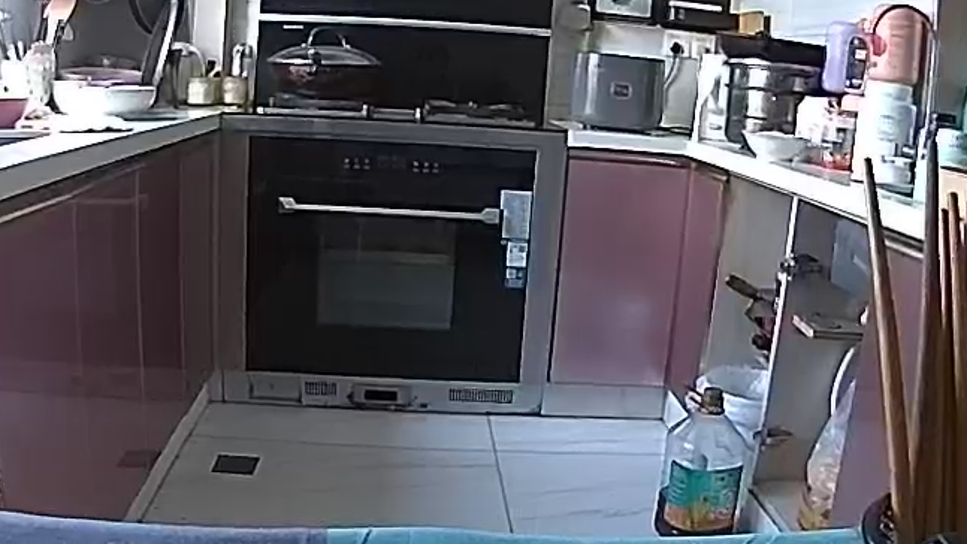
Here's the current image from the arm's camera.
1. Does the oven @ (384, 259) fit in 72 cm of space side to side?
Nope
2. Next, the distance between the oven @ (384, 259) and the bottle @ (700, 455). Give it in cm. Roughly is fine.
About 104 cm.
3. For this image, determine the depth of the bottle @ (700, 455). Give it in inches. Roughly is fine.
I'd say 74 in.
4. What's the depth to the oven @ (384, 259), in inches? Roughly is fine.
Roughly 96 in.
